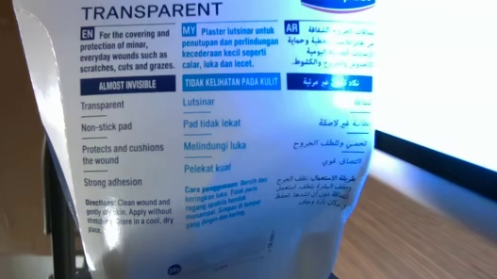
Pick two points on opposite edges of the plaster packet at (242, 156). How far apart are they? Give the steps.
True size ≈ 7.1 cm
Edges: (53, 156), (370, 156)
Size in pixels = 370 − 53 = 317 px
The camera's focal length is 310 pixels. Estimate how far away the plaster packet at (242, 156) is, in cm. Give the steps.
Distance = focal length × true size / size in pixels = 310 × 7.1 / 317 = 6.9 cm
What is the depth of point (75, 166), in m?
0.066
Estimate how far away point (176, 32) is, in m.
0.063
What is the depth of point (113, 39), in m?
0.063
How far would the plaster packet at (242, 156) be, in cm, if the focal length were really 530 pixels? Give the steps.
Distance = focal length × true size / size in pixels = 530 × 7.1 / 317 = 11.9 cm
